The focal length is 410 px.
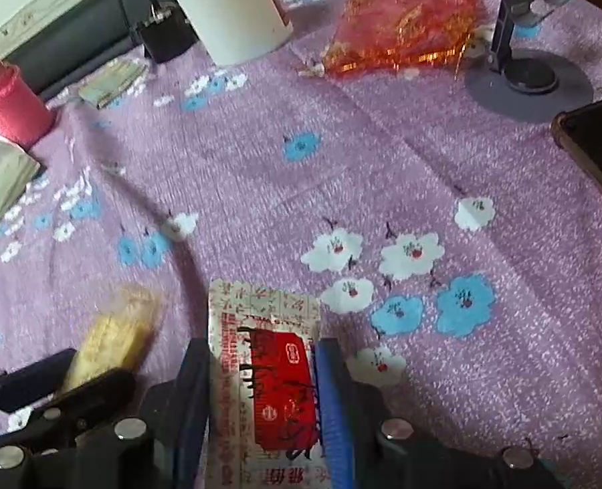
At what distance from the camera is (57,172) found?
364mm

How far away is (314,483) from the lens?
3.83 inches

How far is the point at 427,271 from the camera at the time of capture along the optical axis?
0.525 feet

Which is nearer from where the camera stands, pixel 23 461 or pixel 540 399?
pixel 23 461

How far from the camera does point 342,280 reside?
172 millimetres

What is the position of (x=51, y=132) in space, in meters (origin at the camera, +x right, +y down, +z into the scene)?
(-0.332, -0.152, 0.463)

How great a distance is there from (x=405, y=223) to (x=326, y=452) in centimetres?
11.2

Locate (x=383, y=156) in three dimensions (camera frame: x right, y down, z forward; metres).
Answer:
(0.043, -0.045, 0.208)

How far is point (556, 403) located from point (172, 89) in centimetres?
39.9

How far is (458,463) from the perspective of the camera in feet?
0.24

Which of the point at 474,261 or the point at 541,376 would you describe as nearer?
the point at 541,376

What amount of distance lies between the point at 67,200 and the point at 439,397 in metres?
0.31

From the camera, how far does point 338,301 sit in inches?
6.55

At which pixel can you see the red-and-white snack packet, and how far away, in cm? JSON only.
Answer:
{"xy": [267, 386], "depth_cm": 10.8}

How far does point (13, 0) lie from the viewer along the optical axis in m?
1.16

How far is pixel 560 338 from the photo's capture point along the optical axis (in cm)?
12.2

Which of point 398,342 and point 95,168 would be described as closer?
point 398,342

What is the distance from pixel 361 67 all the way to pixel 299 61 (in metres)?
0.07
